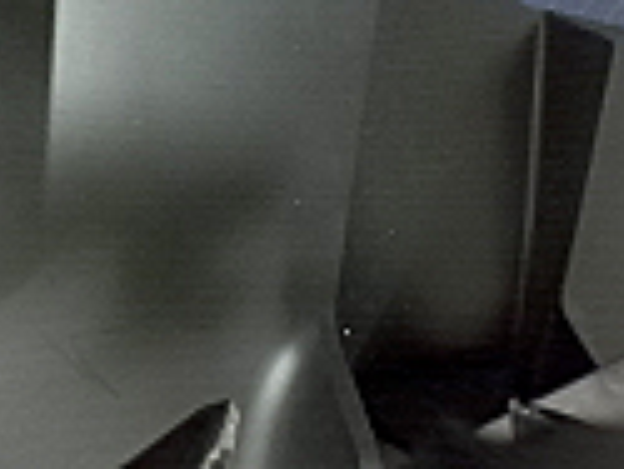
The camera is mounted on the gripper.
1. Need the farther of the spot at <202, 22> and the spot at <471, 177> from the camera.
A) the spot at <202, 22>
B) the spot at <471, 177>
B
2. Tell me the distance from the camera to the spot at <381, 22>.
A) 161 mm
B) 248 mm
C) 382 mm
B
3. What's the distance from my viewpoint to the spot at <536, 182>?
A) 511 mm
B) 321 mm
B
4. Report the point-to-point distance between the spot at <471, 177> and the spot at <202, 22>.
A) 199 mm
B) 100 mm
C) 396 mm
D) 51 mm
A
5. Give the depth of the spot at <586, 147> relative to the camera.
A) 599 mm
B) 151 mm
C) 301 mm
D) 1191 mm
C
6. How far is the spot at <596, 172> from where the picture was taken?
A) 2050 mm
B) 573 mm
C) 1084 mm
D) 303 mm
D
